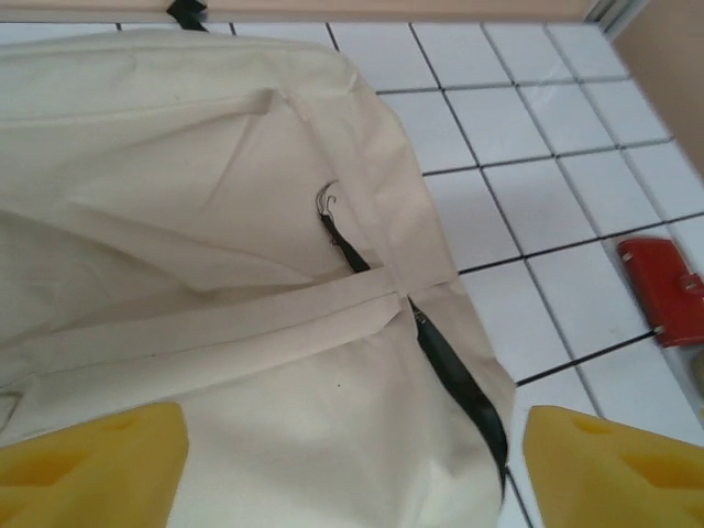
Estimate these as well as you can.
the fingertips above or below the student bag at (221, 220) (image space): below
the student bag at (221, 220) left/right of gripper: left
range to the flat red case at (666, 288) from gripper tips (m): 0.431
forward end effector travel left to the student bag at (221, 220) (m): 0.183
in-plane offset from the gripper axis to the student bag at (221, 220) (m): left: 0.082; down: 0.021
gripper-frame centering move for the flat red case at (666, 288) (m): right: 0.295; down: 0.127
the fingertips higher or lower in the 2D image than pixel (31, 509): higher
